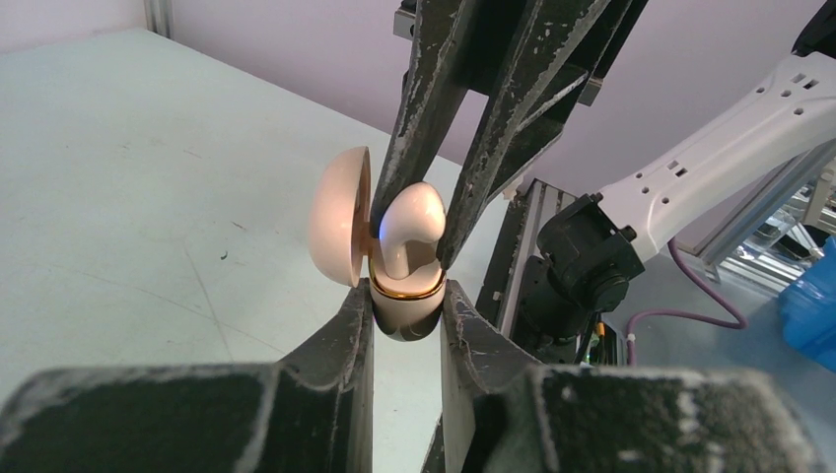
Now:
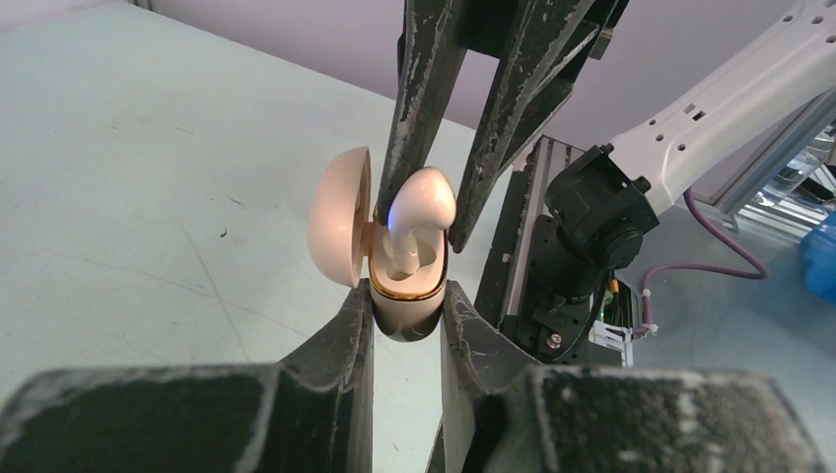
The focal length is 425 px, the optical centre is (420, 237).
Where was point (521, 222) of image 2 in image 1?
[512, 262]
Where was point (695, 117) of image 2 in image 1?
[678, 173]
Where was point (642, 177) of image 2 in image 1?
[628, 226]
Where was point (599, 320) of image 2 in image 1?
[585, 362]
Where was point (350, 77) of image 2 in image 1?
[355, 112]
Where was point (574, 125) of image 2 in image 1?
[566, 172]
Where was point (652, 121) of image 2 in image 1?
[638, 174]
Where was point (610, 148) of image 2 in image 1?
[600, 197]
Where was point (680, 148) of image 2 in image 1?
[664, 201]
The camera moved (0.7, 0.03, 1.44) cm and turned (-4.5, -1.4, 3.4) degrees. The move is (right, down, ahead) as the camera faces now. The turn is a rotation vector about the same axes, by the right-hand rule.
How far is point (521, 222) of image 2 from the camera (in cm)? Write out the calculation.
Same point in image 1: (512, 262)
Lens distortion: small
Corrected for the turn = (512, 262) rotated by (4.5, 1.4, -3.4) degrees = (523, 223)
Parallax in x = 523 − 521 = 2 px, too small to triangulate
Depth ≈ 53.5 cm
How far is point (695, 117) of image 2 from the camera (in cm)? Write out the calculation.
Same point in image 1: (678, 173)
Lens distortion: small
Corrected for the turn = (678, 173) rotated by (4.5, 1.4, -3.4) degrees = (691, 121)
Parallax in x = 691 − 695 = -4 px, too small to triangulate
Depth ≈ 32.8 cm
